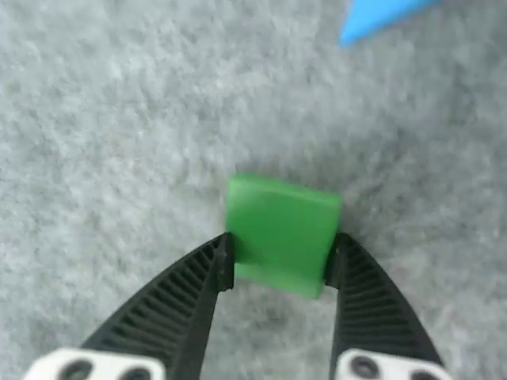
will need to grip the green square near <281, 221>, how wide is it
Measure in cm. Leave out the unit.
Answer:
4
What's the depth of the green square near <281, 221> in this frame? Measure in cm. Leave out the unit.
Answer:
11
